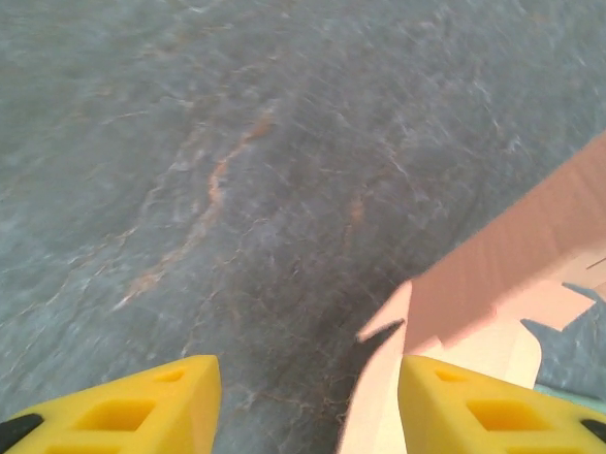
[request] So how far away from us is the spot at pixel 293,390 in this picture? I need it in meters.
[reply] About 0.276 m from the camera.
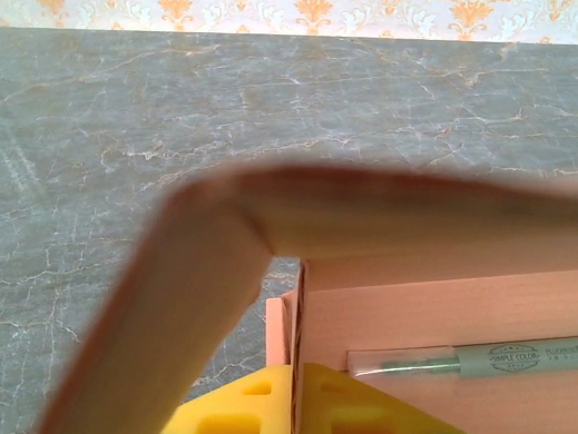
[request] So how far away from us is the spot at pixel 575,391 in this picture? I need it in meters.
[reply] About 0.121 m from the camera.
